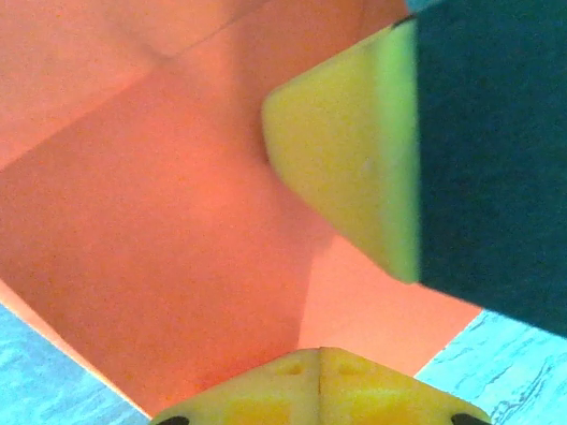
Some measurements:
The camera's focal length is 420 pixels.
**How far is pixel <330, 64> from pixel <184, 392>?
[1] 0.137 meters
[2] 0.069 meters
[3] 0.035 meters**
[2]

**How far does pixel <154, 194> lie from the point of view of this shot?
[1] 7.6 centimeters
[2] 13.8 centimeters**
[1]

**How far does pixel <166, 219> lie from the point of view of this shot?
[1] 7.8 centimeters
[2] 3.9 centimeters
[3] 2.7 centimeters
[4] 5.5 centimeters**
[1]

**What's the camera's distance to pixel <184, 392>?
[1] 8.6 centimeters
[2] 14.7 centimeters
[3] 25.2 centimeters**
[1]

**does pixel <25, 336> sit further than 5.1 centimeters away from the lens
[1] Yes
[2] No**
[1]

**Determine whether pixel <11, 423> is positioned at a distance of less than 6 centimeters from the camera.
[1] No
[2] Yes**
[1]

